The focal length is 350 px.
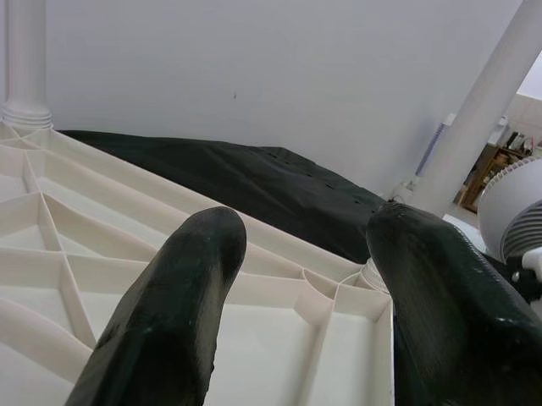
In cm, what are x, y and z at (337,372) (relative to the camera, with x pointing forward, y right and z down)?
(21.2, 3.9, 10.6)

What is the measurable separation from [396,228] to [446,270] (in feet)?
0.06

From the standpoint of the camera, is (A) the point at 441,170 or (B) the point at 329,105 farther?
(B) the point at 329,105

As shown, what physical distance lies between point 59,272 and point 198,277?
17.5 cm

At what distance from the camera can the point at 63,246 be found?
9.04 inches

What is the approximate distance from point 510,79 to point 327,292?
0.680 feet

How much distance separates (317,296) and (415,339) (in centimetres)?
18.9

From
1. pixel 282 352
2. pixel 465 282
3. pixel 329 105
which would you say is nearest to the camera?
pixel 465 282

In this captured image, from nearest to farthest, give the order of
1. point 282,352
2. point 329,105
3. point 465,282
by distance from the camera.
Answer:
1. point 465,282
2. point 282,352
3. point 329,105

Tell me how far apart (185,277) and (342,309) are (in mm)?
223

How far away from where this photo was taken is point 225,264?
0.266ft

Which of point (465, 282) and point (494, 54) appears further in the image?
point (494, 54)

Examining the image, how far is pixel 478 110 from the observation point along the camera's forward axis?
26.1 cm

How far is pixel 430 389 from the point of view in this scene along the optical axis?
0.07 metres

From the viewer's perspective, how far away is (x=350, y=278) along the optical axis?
0.29 meters

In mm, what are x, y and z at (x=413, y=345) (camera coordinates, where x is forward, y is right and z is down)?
(70, 28, 29)

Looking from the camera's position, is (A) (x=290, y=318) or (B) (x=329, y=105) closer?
(A) (x=290, y=318)

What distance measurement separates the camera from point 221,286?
78 millimetres

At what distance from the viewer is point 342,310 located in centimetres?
26.4

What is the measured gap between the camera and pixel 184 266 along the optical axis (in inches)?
2.58

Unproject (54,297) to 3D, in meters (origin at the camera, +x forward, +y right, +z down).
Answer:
(0.193, -0.123, 0.054)

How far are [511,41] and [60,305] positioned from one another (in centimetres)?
34.3

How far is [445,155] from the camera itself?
0.27 m
